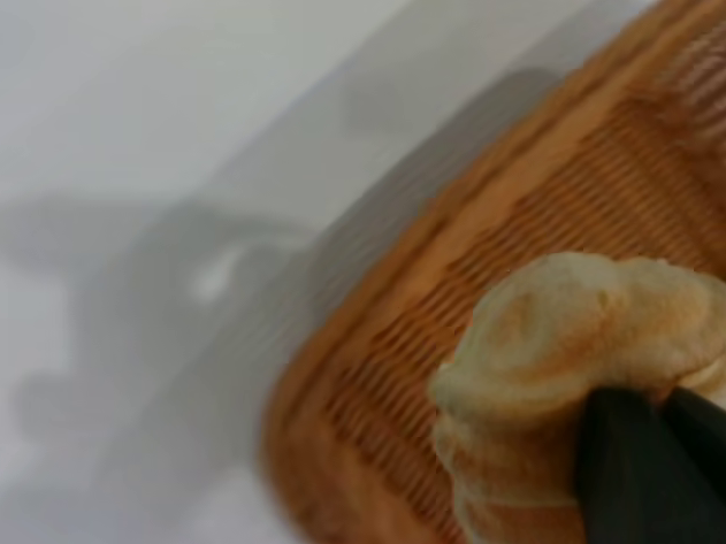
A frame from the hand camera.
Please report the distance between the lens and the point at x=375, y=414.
From the viewpoint of this photo, the point at x=375, y=414 is 0.324 m away.

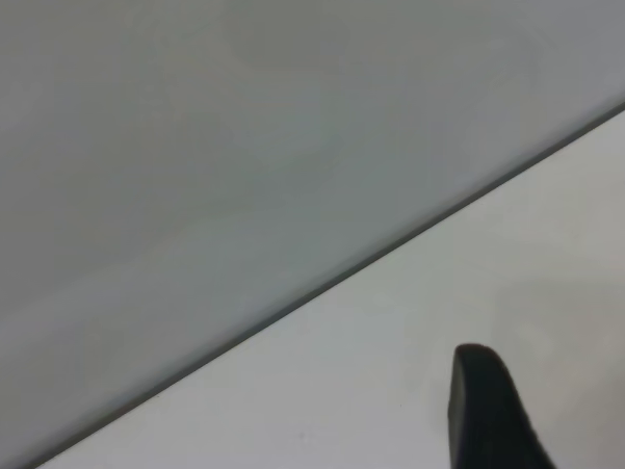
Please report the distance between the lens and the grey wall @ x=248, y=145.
From the viewpoint of this photo, the grey wall @ x=248, y=145 is 0.299 m away.

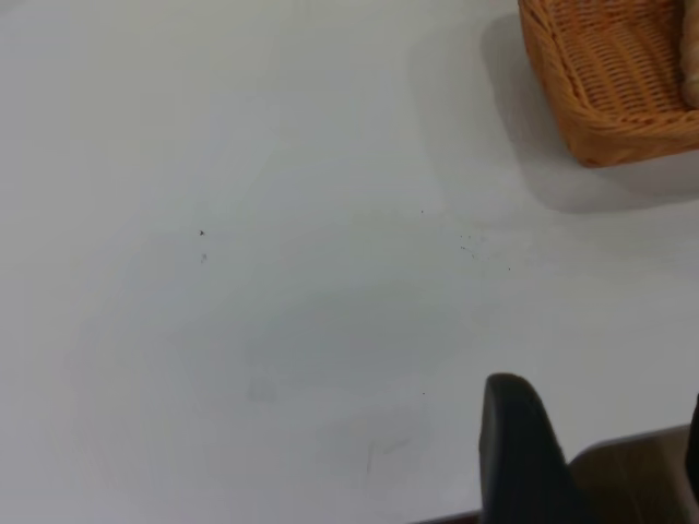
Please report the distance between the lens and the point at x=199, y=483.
From the viewpoint of this photo, the point at x=199, y=483 is 0.427 m away.

